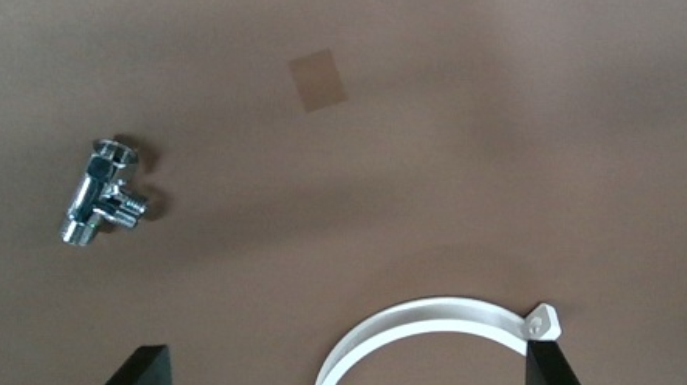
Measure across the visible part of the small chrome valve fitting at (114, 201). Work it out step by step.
Physical size ≈ 3.7 cm
Edges: (77, 185), (144, 214)
Size in the image = √((144 - 77)² + (214 - 185)²) = 73 px
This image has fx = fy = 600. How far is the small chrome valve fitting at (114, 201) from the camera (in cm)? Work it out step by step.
Depth = focal length × physical size / size in the image = 600 × 3.7 / 73 = 30.4 cm
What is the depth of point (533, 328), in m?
0.35
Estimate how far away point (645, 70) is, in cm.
32.4
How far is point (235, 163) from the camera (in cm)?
33.0
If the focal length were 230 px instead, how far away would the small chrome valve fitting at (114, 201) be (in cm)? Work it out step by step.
Depth = focal length × physical size / size in the image = 230 × 3.7 / 73 = 11.7 cm
